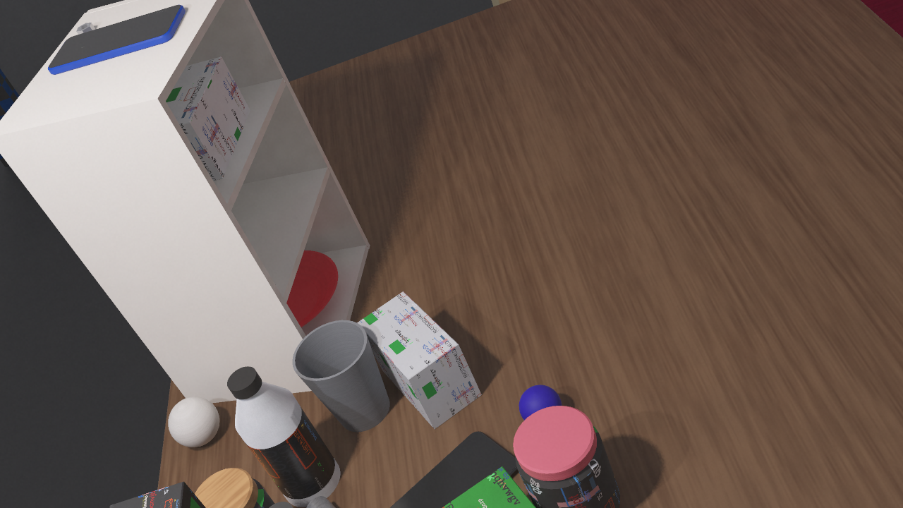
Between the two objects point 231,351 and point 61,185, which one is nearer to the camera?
point 61,185

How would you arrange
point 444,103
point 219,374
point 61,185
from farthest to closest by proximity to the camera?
point 444,103, point 219,374, point 61,185

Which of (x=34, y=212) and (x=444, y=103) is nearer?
(x=444, y=103)

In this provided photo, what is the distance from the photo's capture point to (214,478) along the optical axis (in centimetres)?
89.7

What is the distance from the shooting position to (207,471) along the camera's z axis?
3.564ft

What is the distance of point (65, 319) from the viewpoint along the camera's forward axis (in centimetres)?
268.0

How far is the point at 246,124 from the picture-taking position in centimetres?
106.9

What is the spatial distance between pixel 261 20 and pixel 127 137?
3013 millimetres

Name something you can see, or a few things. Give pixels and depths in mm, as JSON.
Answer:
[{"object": "bottle", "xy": [282, 438], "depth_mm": 939}, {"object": "nut", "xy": [85, 28], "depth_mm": 1037}]

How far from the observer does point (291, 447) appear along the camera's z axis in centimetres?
95.0

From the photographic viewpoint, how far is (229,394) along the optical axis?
3.782 ft

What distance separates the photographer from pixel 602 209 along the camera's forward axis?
1205 mm

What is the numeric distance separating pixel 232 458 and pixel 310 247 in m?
0.325

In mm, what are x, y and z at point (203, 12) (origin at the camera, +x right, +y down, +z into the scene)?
(-251, -245, 989)

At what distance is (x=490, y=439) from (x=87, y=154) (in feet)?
1.573

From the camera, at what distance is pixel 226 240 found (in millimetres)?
980

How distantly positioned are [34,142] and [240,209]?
0.312 metres

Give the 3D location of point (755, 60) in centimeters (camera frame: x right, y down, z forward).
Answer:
(41.6, -26.5, 133.4)
